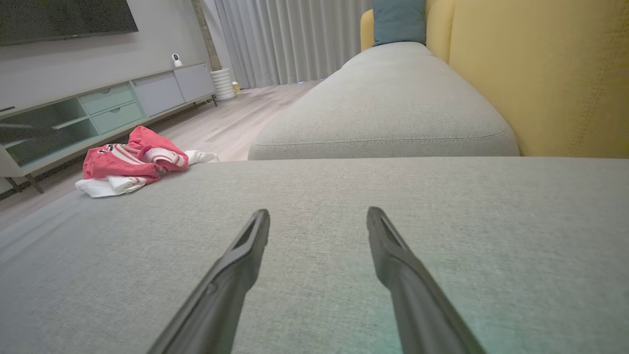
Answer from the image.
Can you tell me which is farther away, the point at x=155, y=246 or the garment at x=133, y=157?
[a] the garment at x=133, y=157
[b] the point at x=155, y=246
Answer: [a] the garment at x=133, y=157
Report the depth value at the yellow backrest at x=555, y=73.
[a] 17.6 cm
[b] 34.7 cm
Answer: [b] 34.7 cm
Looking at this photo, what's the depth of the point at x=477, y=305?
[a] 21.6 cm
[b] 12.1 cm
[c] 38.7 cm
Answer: [b] 12.1 cm
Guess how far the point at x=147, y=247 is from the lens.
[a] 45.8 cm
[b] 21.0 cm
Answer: [b] 21.0 cm
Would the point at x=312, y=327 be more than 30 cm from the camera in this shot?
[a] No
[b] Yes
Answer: [a] No
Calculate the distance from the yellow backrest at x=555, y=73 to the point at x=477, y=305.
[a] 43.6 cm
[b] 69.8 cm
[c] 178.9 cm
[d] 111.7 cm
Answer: [a] 43.6 cm
